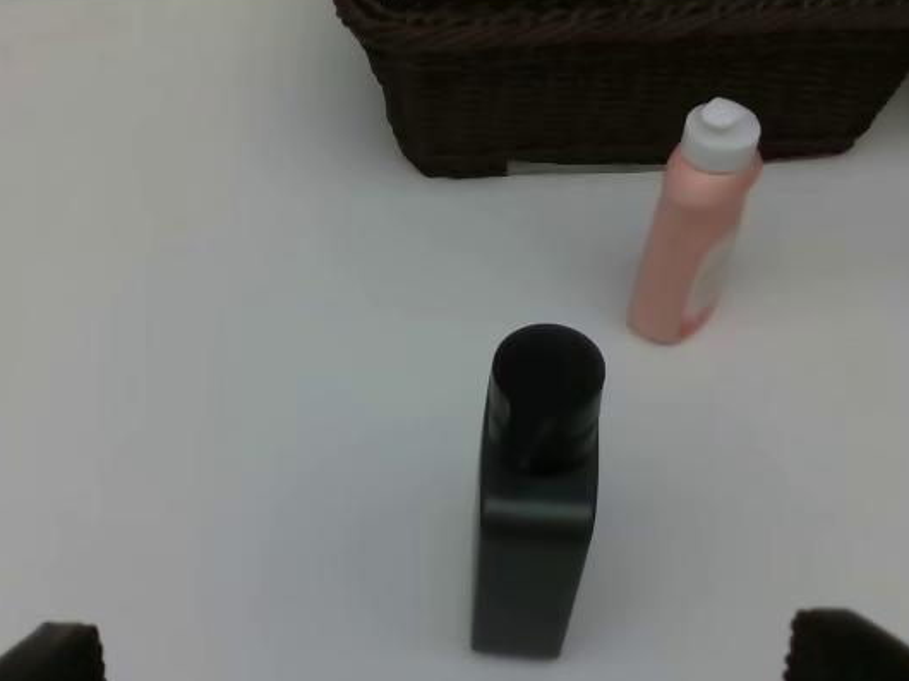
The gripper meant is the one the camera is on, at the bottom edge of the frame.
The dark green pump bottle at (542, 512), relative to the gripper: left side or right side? right
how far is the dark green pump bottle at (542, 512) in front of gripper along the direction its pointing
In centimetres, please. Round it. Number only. 15
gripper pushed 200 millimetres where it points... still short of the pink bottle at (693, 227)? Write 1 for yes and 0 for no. 1
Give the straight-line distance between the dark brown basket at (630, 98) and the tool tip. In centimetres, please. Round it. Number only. 41
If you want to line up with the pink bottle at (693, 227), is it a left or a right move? right
